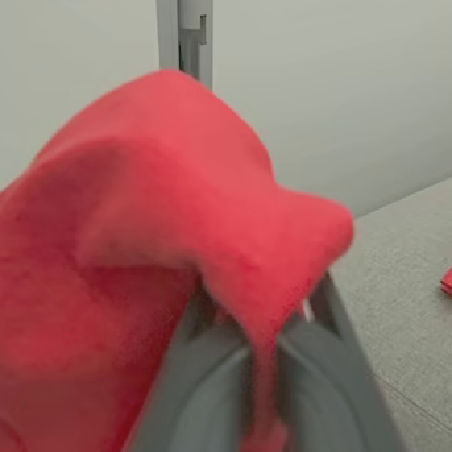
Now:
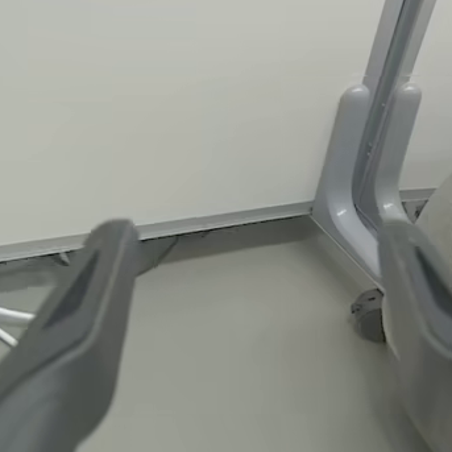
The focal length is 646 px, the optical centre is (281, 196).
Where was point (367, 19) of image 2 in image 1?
hidden
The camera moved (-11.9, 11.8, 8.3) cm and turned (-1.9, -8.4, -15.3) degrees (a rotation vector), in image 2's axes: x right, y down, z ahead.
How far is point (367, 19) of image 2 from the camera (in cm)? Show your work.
Match in image 1: hidden, so can't triangulate
Depth ≈ 69.7 cm
